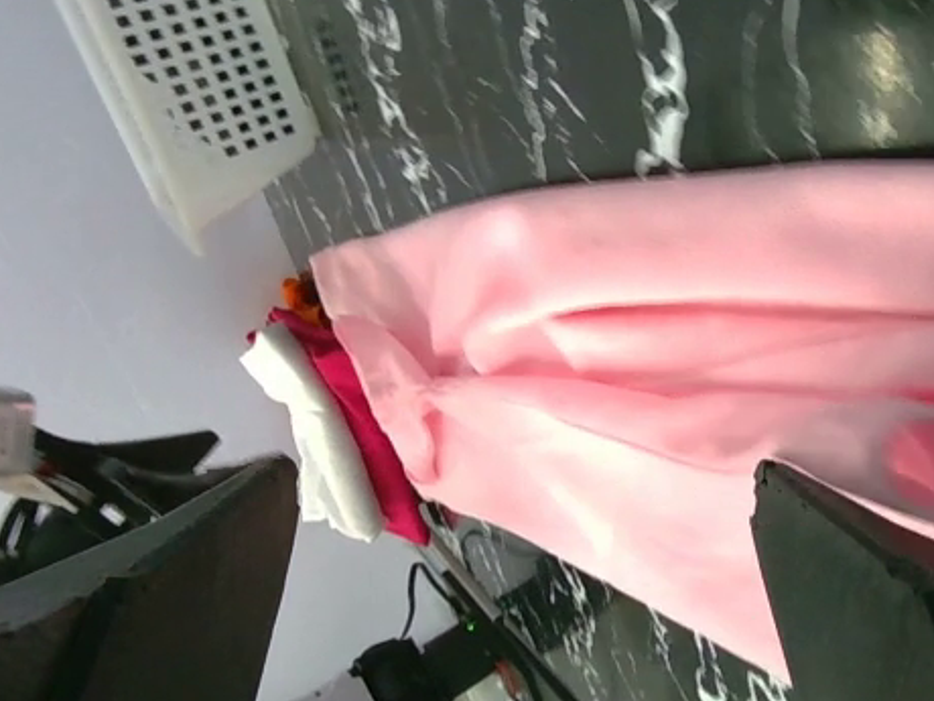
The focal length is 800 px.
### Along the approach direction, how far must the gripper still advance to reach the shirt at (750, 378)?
0.051m.

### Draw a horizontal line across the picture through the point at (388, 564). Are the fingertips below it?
No.

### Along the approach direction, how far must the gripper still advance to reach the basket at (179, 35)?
0.362m.

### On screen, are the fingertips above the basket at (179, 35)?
No.

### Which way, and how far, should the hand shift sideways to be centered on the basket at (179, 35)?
Left by 0.201m.

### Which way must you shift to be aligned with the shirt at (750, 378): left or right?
Right.

